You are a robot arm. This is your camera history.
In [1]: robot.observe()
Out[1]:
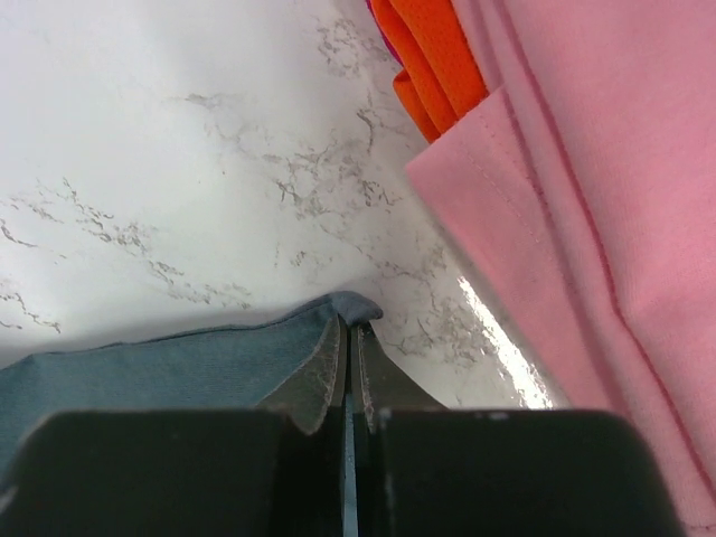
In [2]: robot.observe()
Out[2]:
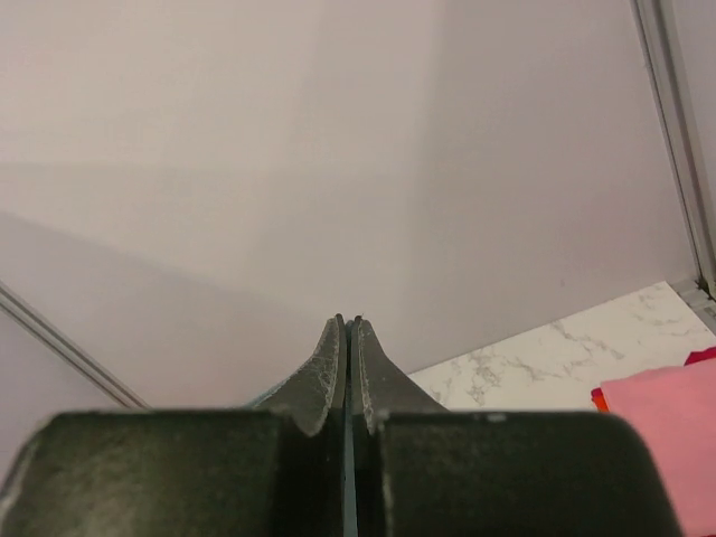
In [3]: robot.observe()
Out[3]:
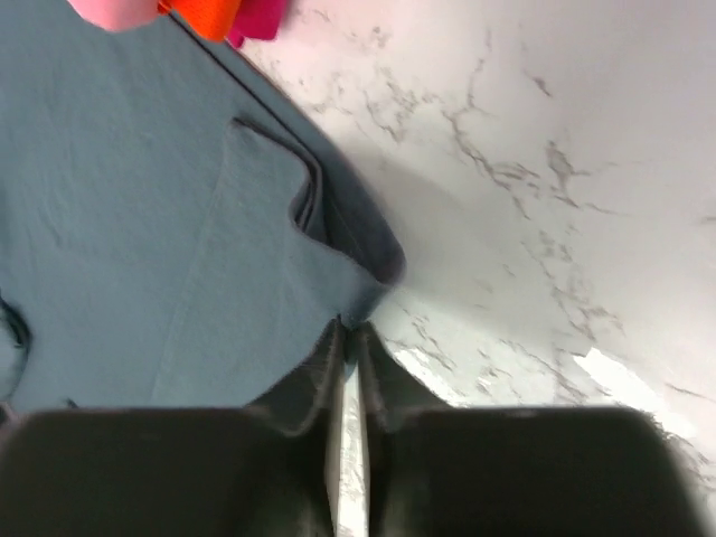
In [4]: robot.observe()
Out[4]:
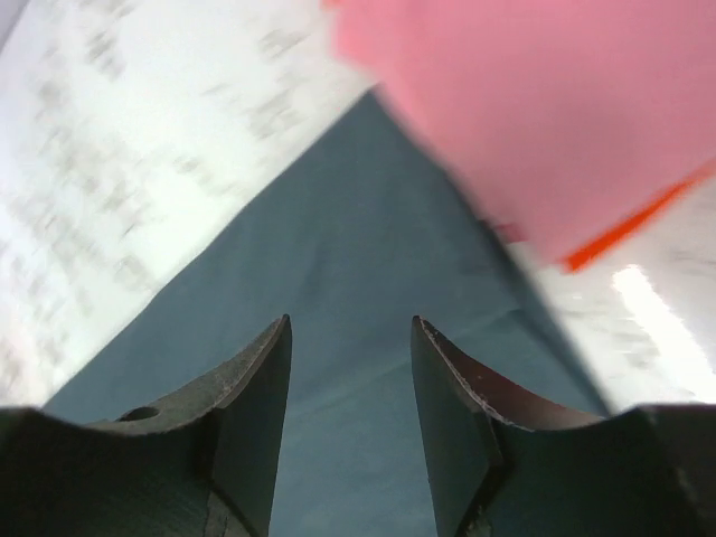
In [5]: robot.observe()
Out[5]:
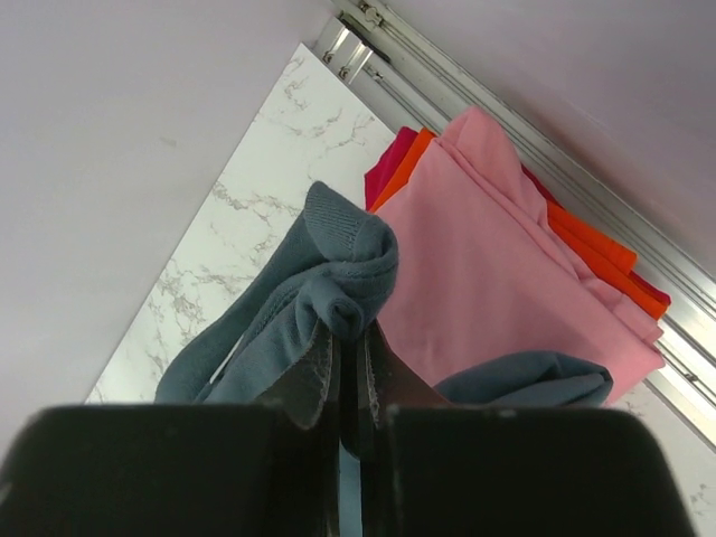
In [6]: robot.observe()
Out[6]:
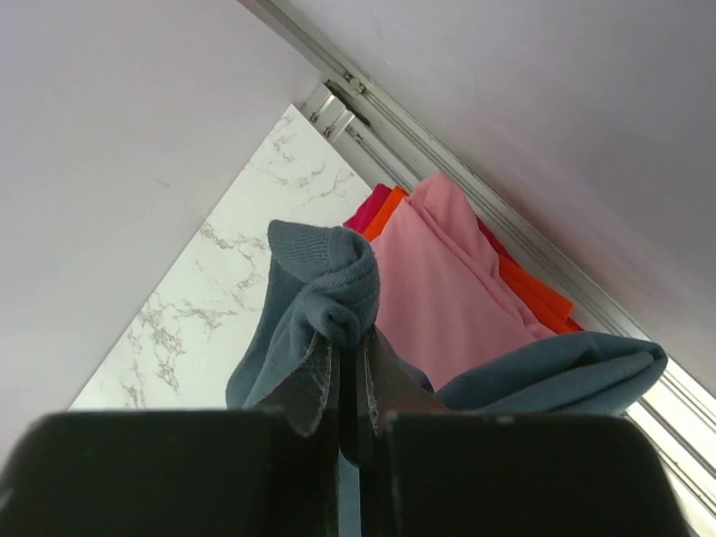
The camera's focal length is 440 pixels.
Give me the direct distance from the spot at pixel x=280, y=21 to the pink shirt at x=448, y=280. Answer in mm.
Somewhere around 291 mm.
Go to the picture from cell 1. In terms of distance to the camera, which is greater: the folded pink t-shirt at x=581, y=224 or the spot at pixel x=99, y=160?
The spot at pixel x=99, y=160 is farther.
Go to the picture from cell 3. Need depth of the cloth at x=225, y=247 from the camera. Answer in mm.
That's 215 mm.
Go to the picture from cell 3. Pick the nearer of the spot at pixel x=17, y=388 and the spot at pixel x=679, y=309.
It looks like the spot at pixel x=679, y=309 is nearer.
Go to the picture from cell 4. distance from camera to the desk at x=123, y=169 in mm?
345 mm from the camera.
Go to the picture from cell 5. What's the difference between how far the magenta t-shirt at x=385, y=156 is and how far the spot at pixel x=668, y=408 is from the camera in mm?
Just about 104 mm.
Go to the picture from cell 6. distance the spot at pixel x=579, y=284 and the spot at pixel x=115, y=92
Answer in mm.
Somewhere around 444 mm.
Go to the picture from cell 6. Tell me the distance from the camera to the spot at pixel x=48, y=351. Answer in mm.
I'd say 580 mm.
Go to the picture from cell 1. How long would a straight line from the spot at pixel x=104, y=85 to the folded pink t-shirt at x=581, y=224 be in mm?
Best guess: 161 mm.
